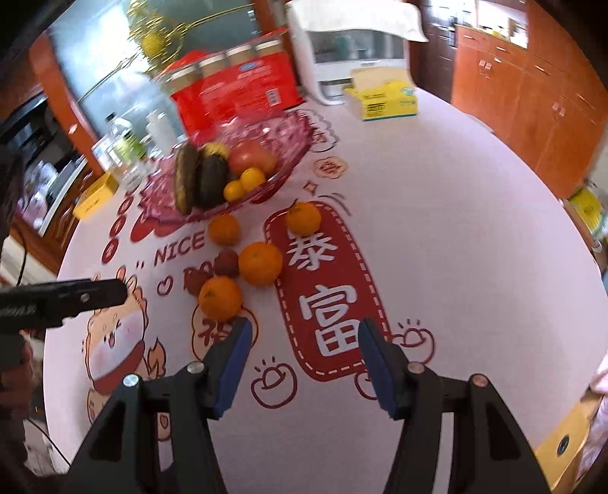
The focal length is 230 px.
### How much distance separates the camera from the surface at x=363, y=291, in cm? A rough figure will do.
Roughly 22 cm

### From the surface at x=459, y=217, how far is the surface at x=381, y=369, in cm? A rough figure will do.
Roughly 26 cm

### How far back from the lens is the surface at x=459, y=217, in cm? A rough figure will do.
Roughly 24 cm

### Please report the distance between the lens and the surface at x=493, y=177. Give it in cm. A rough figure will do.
Roughly 27 cm

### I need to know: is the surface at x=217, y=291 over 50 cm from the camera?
No

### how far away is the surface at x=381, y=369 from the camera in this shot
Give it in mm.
Roughly 78 mm

